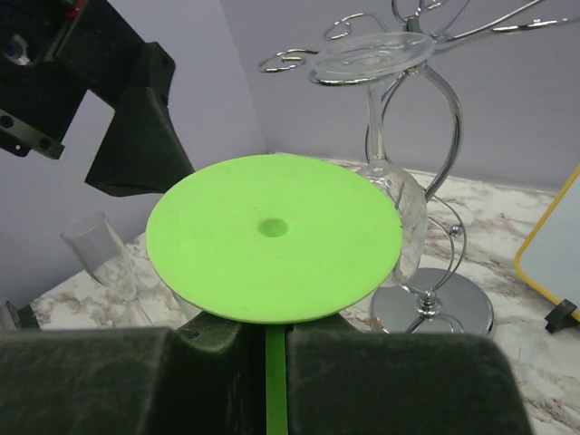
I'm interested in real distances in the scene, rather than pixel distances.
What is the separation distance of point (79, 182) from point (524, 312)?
0.829 meters

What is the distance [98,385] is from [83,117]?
847 mm

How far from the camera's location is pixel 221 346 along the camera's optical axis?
0.061 metres

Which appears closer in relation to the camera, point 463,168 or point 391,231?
point 391,231

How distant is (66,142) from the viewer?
2.366 ft

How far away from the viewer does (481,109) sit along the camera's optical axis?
2.045 ft

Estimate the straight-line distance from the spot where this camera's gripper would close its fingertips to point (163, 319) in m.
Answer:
0.480

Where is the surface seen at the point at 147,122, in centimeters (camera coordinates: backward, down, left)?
(-19.2, -5.3, 7.9)

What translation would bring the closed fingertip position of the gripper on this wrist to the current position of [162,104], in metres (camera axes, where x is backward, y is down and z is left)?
(-0.058, -0.087, 0.070)

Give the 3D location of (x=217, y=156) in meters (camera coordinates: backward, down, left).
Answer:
(-0.985, -0.177, 0.210)

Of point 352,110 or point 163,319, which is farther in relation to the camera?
point 352,110

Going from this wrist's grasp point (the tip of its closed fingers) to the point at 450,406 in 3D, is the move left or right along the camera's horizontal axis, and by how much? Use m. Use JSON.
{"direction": "right", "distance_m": 0.019}

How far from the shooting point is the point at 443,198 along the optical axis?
659 mm

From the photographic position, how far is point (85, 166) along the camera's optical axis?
755 millimetres

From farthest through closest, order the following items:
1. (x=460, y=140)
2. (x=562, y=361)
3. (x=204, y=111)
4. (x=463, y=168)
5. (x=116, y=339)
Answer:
(x=204, y=111) → (x=463, y=168) → (x=562, y=361) → (x=460, y=140) → (x=116, y=339)

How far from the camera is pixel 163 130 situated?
0.186 metres

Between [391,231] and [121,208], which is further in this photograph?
[121,208]

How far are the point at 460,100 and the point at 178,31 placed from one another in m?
0.649

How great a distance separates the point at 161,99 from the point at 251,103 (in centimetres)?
85.9

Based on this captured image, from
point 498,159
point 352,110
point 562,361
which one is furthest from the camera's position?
point 352,110

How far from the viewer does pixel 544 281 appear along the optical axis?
41.1cm

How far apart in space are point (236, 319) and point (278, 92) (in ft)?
3.081

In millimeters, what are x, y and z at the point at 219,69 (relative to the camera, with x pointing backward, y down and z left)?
(-932, -398, 192)

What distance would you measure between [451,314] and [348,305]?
1.283 ft

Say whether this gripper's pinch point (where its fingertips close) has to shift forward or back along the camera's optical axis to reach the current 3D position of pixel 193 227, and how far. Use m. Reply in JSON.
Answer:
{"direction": "back", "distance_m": 0.049}

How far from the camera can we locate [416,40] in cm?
20.4

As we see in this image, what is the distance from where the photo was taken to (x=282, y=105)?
96.2 centimetres
